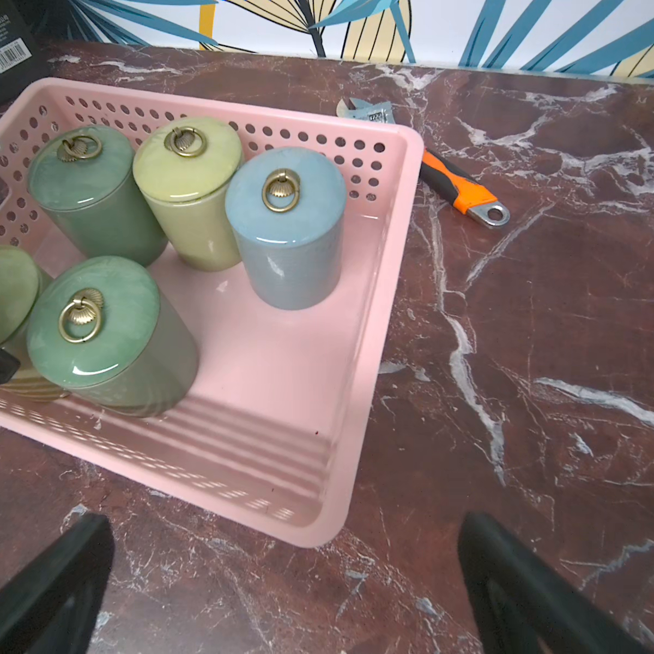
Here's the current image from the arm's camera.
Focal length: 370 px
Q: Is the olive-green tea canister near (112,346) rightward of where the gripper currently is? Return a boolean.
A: false
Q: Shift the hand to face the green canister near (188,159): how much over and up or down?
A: left: 6.6 centimeters and up: 6.8 centimeters
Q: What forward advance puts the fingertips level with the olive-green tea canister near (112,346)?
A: 11.2 centimeters
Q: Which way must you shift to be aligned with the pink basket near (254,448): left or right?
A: left
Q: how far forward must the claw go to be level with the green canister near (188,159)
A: 20.6 centimeters
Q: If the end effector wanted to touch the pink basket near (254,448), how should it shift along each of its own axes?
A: left: 2.2 centimeters, down: 10.3 centimeters and forward: 13.3 centimeters
